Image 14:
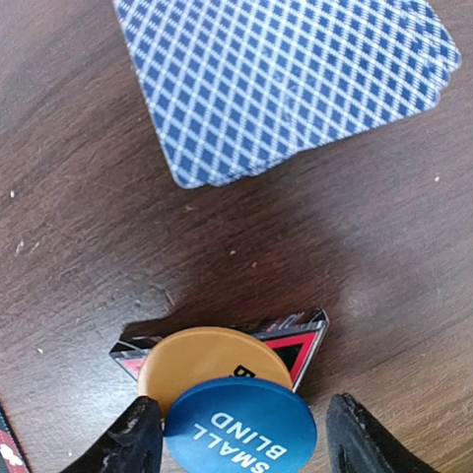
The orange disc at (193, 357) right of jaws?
No.
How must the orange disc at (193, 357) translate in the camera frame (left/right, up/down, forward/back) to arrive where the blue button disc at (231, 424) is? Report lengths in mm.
10 to the right, 21 down, 2 back
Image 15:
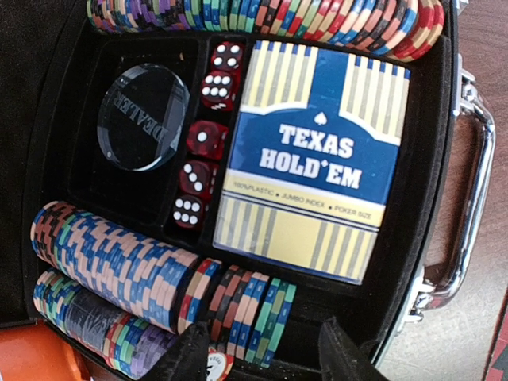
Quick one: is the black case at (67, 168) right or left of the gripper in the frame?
left
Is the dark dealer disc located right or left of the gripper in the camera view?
left
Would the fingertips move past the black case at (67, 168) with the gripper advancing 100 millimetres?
Yes.
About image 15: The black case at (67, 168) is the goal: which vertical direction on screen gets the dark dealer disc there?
down
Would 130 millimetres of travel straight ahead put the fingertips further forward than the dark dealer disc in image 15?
Yes.
